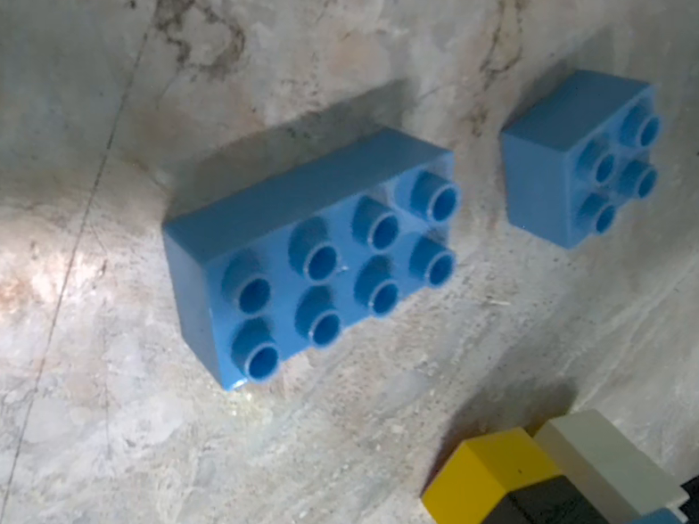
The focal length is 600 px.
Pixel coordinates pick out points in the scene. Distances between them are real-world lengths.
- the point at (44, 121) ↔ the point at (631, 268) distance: 9.0 inches
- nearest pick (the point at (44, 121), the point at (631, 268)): the point at (44, 121)
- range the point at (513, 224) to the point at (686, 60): 3.0 inches
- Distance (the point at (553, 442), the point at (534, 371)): 1.2 inches
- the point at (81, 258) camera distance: 4.4 inches
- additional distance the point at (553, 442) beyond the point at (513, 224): 2.5 inches
